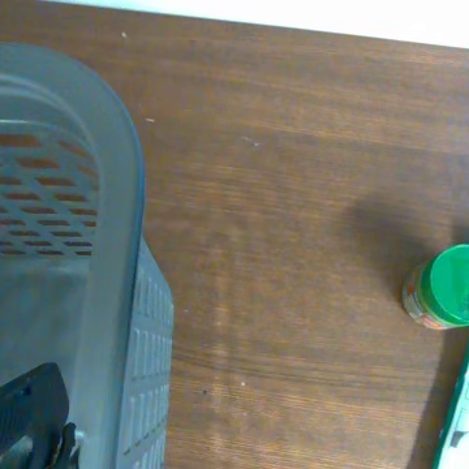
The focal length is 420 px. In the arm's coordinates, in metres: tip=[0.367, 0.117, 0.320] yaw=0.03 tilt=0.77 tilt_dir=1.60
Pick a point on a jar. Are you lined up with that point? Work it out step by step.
Jar: pixel (456, 284)
Going straight down, the gripper lands at: (277, 377)
Offset right in the image ~ 0.150 m
Offset up in the image ~ 0.076 m
Image right, in the arm's axes = (cos(yaw), sin(yaw)) = (cos(0.03), sin(0.03)) = (1.000, 0.030)
Image up, in the arm's axes = (-sin(yaw), cos(yaw)) = (-0.030, 1.000)
Move = offset right * image right + offset up * image up = 0.150 * (1.000, 0.030) + 0.076 * (-0.030, 1.000) = (0.148, 0.081) m
New position = tip + move = (0.367, 0.117) + (0.148, 0.081) = (0.515, 0.198) m
Distance to move = sqrt(0.148**2 + 0.081**2) = 0.169 m
Lined up (within 0.02 m)? 0.169 >= 0.02, so no
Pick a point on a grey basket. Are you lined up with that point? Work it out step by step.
Grey basket: pixel (11, 278)
Going straight down, the gripper lands at: (277, 377)
Offset right in the image ~ -0.262 m
Offset up in the image ~ 0.090 m
Image right, in the arm's axes = (cos(yaw), sin(yaw)) = (cos(0.03), sin(0.03)) = (1.000, 0.030)
Image up, in the arm's axes = (-sin(yaw), cos(yaw)) = (-0.030, 1.000)
Move = offset right * image right + offset up * image up = -0.262 * (1.000, 0.030) + 0.090 * (-0.030, 1.000) = (-0.265, 0.082) m
New position = tip + move = (0.367, 0.117) + (-0.265, 0.082) = (0.102, 0.199) m
Distance to move = sqrt((-0.265)**2 + 0.082**2) = 0.277 m
Lined up (within 0.02 m)? 0.277 >= 0.02, so no
